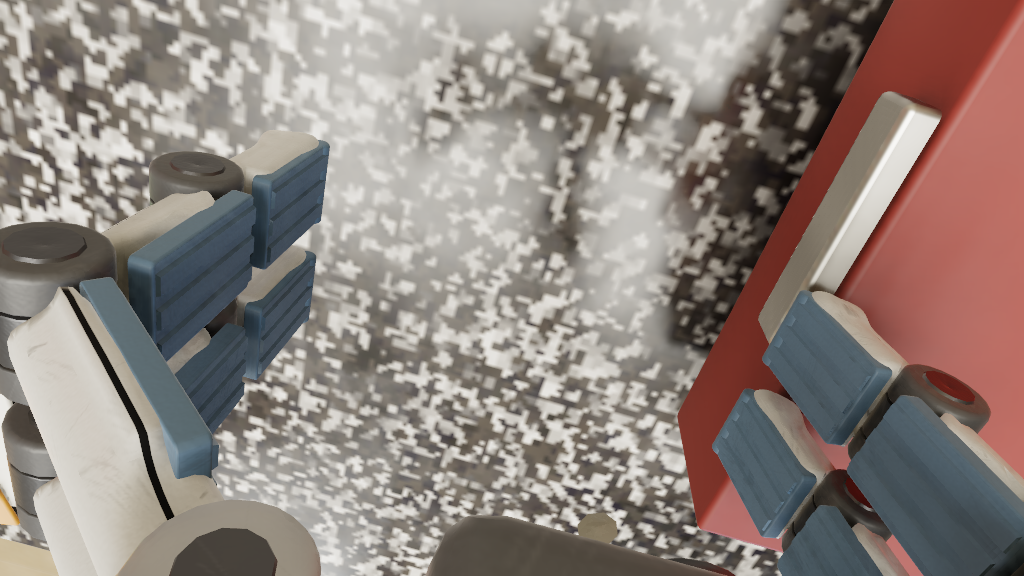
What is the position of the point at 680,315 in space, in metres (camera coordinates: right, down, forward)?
(0.061, 0.010, 0.229)

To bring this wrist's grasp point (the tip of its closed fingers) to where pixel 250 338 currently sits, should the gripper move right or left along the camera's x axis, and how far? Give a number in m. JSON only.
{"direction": "left", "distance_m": 0.065}

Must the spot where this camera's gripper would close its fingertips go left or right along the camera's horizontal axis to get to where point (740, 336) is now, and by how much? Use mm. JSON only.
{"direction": "right", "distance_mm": 56}

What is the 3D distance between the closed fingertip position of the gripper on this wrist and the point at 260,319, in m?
0.066

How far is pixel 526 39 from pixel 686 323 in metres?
0.114

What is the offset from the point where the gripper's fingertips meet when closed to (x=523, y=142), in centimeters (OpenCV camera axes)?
(-0.7, -5.2, 5.5)

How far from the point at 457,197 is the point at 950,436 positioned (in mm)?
156

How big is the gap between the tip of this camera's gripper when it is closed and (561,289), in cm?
8.0

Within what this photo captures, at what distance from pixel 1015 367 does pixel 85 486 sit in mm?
173

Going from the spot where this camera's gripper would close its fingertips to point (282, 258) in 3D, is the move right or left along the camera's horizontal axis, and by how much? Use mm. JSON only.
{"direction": "left", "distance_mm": 63}

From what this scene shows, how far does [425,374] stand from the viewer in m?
0.254

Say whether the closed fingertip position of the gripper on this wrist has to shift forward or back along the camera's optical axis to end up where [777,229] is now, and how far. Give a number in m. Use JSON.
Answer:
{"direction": "forward", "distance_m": 0.030}

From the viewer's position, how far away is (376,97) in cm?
20.3

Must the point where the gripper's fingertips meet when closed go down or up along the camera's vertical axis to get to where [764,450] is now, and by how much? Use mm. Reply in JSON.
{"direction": "down", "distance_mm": 31}

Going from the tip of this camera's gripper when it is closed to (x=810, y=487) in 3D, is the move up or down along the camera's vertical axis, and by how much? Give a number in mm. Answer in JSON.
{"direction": "down", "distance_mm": 36}

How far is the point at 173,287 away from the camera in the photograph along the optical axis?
9.0cm

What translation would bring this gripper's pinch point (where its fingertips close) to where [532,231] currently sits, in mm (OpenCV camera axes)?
(-4, -24, 70)

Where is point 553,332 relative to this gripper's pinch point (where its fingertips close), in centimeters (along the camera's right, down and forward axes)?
(0.5, 1.2, 8.9)

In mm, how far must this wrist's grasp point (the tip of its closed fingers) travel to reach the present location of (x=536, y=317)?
87

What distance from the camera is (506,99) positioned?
199 mm
